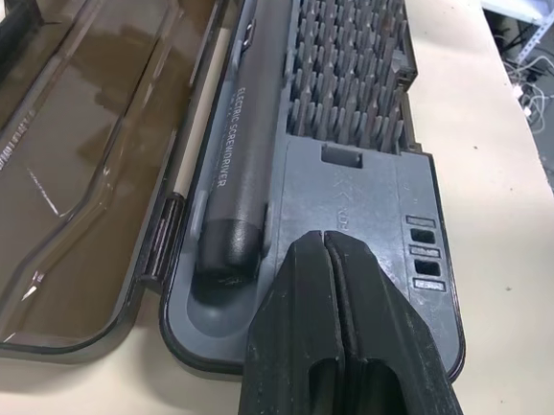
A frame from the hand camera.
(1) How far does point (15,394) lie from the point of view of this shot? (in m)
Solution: 0.092 m.
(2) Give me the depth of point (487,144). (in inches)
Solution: 6.8 in.
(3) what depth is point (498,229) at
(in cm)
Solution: 14.6 cm.
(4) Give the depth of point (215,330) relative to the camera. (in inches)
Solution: 3.6 in.
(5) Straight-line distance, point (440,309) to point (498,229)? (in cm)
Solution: 6.5 cm.
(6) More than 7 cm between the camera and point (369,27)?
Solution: Yep.
